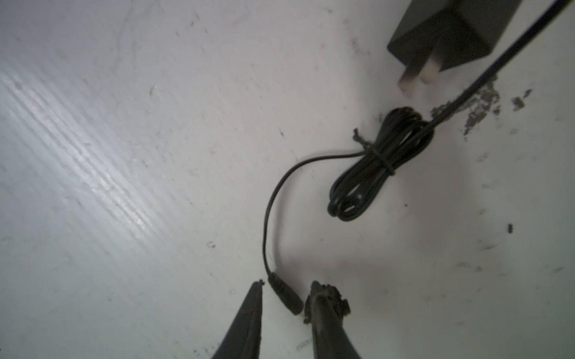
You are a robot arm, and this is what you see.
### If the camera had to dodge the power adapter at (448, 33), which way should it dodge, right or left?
left

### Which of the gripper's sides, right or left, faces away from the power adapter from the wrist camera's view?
left

